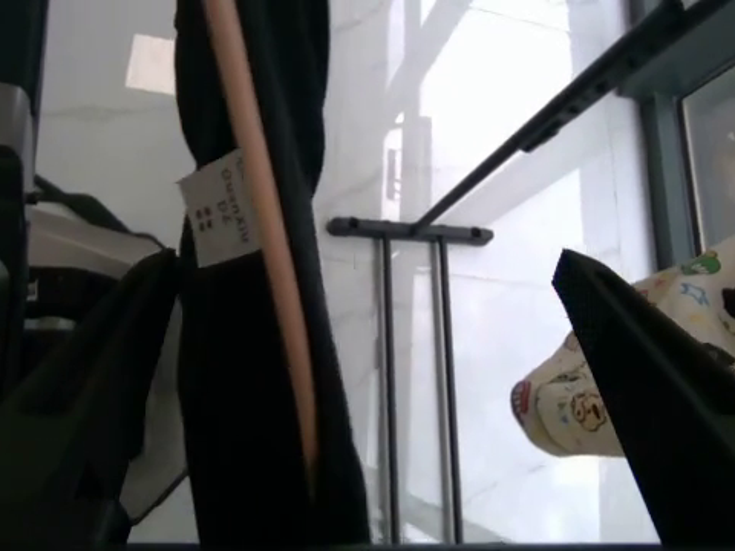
[request] Need the closer of the spot at pixel <440, 493> and the spot at pixel <484, 42> to the camera.
[reply] The spot at pixel <440, 493>.
[request] Need the closer of the spot at pixel <400, 115> and the spot at pixel <104, 51> to the camera.
[reply] The spot at pixel <104, 51>.
[request] Need the closer of the spot at pixel <378, 144> and the spot at pixel <17, 106> to the camera.
[reply] The spot at pixel <17, 106>.
[request] Estimate the distance between the camera and the spot at pixel <417, 244>. Round it. Don't use digits.
[reply] One hundred twenty-one centimetres.
[request] need distance the spot at pixel <400, 115> to the spot at pixel <484, 42>
Round it. Don't use digits.
[reply] Thirty-five centimetres.
